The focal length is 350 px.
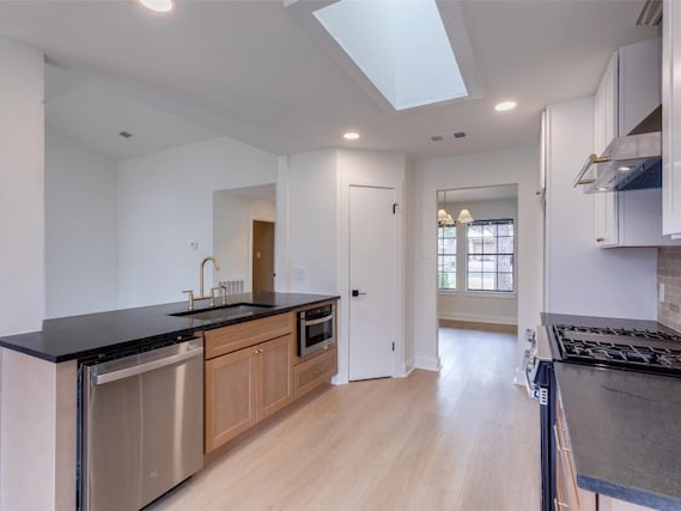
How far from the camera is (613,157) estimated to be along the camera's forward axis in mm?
1380

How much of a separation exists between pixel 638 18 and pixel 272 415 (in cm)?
334

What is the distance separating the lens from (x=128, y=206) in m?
6.18

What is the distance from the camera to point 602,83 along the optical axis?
7.14ft

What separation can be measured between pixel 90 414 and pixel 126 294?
5485 millimetres

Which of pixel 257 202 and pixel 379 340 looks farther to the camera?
pixel 257 202

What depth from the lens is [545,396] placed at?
155 centimetres

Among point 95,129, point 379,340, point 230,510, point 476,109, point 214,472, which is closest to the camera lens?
point 230,510

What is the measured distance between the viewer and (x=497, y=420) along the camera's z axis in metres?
2.89

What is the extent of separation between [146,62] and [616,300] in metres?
3.29

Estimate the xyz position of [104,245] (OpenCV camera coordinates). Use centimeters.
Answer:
(-421, -17, 609)

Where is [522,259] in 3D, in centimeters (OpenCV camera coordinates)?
(190, 4, 373)

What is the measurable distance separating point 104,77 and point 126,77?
145 millimetres

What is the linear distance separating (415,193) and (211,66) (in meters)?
2.83

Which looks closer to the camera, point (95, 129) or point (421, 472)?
point (421, 472)

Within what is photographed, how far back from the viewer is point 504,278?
23.5 ft

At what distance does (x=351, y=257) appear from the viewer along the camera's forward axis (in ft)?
12.3

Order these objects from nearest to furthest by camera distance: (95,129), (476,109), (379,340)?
(476,109) → (379,340) → (95,129)

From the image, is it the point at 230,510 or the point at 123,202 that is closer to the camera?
the point at 230,510

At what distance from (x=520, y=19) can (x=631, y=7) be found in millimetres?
454

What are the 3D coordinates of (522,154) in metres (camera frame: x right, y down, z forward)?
(1.92, -1.06, 3.76)

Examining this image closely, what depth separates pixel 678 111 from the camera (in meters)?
1.14

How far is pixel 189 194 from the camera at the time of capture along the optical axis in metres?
5.46
